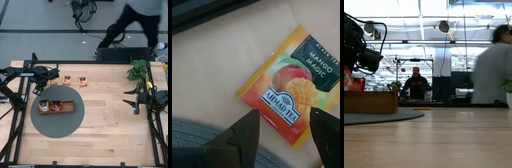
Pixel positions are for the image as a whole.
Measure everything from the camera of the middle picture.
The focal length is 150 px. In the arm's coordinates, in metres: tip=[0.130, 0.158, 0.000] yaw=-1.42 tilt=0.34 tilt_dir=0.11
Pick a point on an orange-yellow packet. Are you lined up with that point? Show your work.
Orange-yellow packet: pixel (296, 95)
Spot straight below the gripper: (281, 108)
Offset right in the picture ≈ 0.013 m
Offset up in the picture ≈ 0.011 m
Picture right, in the arm's axes = (cos(yaw), sin(yaw)) = (cos(-1.42), sin(-1.42)) = (0.150, -0.989)
Picture up, in the arm's axes = (-sin(yaw), cos(yaw)) = (0.989, 0.150)
Move = offset right × picture right + offset up × picture up = 0.013 × (0.150, -0.989) + 0.011 × (0.989, 0.150) = (0.013, -0.011) m
New position = tip + move = (0.130, 0.158) + (0.013, -0.011) = (0.143, 0.147) m
Distance to move = √(0.013² + (-0.011)²) = 0.017 m
Lined up (within 0.02 m)? 0.017 < 0.02, so yes
